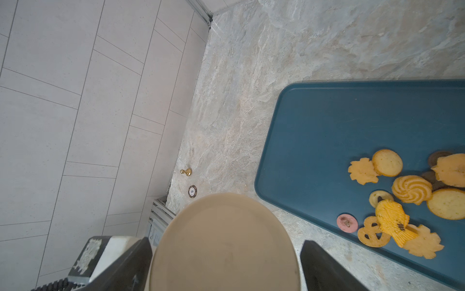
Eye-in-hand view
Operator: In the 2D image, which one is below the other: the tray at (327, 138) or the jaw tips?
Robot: The jaw tips
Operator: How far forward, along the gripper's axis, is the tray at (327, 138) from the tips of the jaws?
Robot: Roughly 25.6 centimetres
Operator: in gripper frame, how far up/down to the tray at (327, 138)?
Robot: 3.6 centimetres down
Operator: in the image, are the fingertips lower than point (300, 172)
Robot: Yes
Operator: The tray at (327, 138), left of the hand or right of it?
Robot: Right
